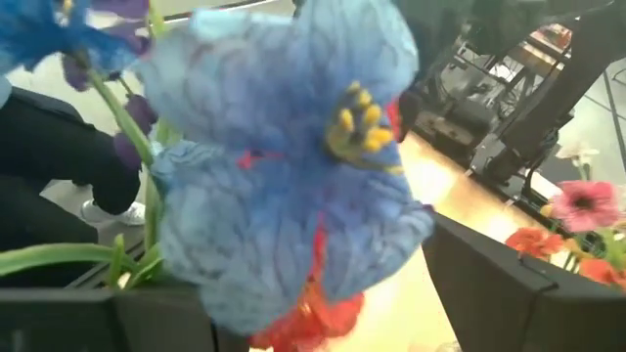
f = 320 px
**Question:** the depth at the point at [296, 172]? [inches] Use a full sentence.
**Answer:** The depth of the point at [296, 172] is 2.6 in.

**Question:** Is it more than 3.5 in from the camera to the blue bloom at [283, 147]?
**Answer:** no

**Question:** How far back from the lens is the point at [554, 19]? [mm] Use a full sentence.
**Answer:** Relative to the camera, the point at [554, 19] sits at a depth of 308 mm.

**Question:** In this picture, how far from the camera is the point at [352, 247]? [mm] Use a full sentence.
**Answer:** From where the picture was taken, the point at [352, 247] is about 69 mm away.

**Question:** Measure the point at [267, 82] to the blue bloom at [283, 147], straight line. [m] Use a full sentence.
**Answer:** The segment joining the point at [267, 82] and the blue bloom at [283, 147] has a length of 0.013 m.

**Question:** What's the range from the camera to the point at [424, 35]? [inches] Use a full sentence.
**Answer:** The point at [424, 35] sits 9.0 in from the camera.

